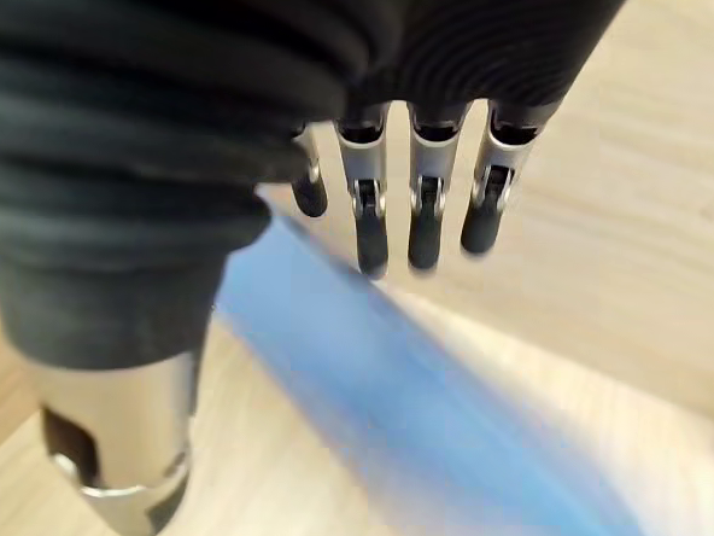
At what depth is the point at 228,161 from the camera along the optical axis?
53 millimetres

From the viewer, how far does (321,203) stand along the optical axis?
181 millimetres

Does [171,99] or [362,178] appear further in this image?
[362,178]

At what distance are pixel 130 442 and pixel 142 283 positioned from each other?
32 mm

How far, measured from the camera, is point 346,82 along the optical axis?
65 millimetres

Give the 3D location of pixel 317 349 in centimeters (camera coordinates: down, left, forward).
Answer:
(5.6, 2.7, 25.7)

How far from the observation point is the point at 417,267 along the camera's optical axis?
0.181 metres

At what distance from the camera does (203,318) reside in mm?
62

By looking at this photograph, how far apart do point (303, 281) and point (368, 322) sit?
5.6cm

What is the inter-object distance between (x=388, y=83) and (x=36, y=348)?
7.9 centimetres

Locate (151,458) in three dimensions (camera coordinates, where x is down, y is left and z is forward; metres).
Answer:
(0.034, 0.036, 0.065)

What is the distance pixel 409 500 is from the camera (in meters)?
0.261

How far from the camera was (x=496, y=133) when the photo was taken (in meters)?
0.126

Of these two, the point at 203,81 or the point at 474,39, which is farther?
the point at 474,39

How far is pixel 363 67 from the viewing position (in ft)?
0.217

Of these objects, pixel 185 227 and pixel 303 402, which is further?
pixel 303 402

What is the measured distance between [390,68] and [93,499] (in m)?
0.099

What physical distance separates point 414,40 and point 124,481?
0.095 m

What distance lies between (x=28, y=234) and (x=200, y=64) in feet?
0.092

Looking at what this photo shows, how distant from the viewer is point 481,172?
5.62 inches

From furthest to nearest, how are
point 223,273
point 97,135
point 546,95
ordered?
point 546,95, point 223,273, point 97,135

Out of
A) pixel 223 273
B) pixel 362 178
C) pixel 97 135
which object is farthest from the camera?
pixel 362 178

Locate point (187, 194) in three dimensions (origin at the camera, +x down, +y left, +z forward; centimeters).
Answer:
(-0.9, 2.2, 5.0)
